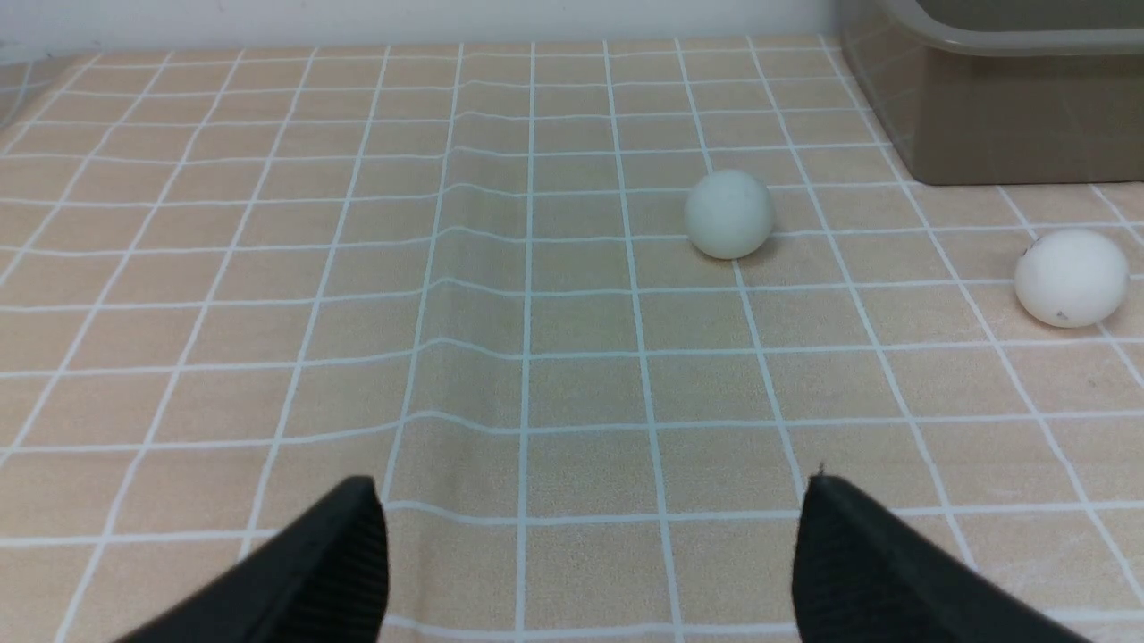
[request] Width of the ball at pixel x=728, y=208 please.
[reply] ~3.9 cm.
